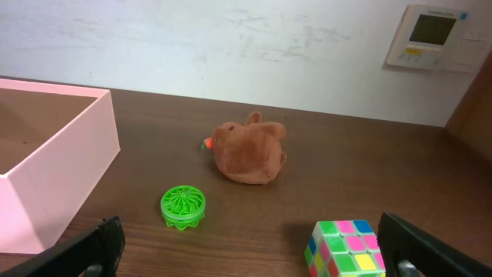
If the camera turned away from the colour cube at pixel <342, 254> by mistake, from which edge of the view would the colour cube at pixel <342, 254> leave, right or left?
right
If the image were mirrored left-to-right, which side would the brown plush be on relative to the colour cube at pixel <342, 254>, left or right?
right
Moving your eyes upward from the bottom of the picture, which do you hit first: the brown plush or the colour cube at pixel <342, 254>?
the colour cube
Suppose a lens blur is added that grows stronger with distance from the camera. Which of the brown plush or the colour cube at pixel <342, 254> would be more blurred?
the brown plush
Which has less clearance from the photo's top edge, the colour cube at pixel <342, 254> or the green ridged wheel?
the green ridged wheel
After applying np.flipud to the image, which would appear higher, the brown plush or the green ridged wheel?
the green ridged wheel
